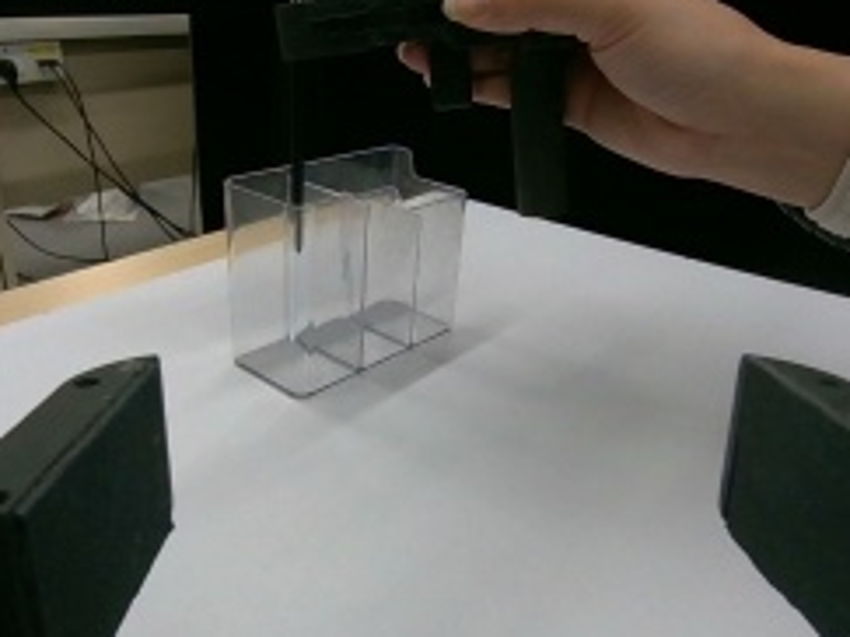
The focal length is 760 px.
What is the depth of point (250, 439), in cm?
35.4
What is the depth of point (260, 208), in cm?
35.9
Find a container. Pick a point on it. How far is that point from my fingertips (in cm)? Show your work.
Where the fingertips would meet: pixel (453, 397), depth ≈ 11.4 cm
Container: pixel (348, 271), depth ≈ 37.5 cm
Forward = object depth - fingertip depth = 37.5 - 11.4 = 26.1 cm
Right of the fingertips ≈ -3.0 cm
Down from the fingertips ≈ -4.5 cm
Total distance = √(forward² + right² + down²) = √(26.1² + (-3.0)² + (-4.5)²) = 26.7 cm
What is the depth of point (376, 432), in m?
0.37
